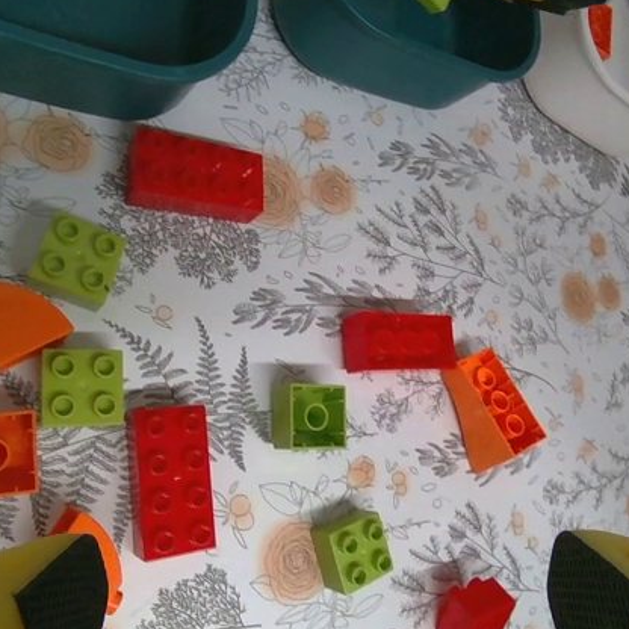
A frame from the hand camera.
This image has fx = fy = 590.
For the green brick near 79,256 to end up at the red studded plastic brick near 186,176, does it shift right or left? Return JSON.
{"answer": "right"}
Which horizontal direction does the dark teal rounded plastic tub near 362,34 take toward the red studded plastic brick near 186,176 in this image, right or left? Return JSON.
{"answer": "left"}
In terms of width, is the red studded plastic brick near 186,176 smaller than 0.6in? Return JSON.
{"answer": false}
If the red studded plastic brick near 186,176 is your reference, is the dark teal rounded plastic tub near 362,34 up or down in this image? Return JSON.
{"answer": "up"}
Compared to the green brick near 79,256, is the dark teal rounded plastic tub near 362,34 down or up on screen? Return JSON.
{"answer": "up"}
